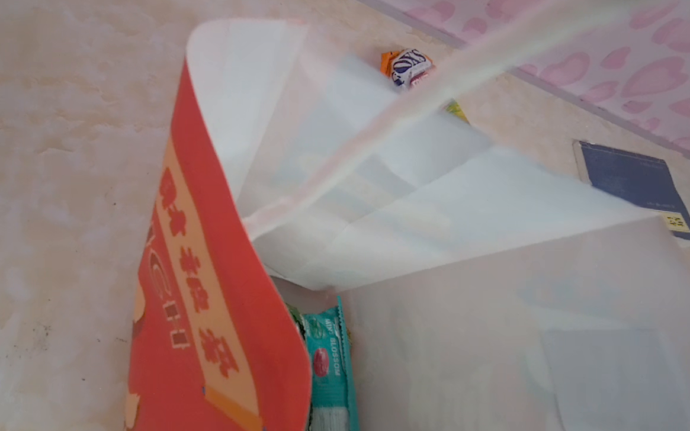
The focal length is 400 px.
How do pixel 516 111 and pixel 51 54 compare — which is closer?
pixel 51 54

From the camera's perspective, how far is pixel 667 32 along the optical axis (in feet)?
1.962

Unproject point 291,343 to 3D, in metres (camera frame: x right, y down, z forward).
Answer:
(-0.012, 0.025, 0.081)

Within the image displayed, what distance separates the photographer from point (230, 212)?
8.8cm

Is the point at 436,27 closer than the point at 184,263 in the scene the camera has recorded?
No

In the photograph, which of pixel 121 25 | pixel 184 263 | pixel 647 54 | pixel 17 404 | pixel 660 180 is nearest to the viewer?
pixel 184 263

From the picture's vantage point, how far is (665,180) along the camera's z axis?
0.676m

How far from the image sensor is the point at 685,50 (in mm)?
621

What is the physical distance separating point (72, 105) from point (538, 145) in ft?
1.824

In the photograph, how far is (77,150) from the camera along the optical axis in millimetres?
308

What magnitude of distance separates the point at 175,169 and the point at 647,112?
81.5 cm

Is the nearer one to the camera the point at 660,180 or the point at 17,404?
the point at 17,404

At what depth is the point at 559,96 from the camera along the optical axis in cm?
65.7

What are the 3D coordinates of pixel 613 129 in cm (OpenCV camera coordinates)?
(39.5, -11.7, 68.1)

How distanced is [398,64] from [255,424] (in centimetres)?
42.0

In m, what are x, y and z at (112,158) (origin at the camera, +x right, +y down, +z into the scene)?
(-0.202, -0.046, 0.319)

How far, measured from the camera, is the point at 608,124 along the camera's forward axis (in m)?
0.679

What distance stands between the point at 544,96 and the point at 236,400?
2.119 ft

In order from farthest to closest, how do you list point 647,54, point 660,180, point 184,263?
point 660,180
point 647,54
point 184,263

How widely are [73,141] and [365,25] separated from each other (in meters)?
0.354

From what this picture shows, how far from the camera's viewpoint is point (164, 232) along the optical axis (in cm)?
11.8

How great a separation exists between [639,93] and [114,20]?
73.1 centimetres

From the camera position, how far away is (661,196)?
65.3 centimetres
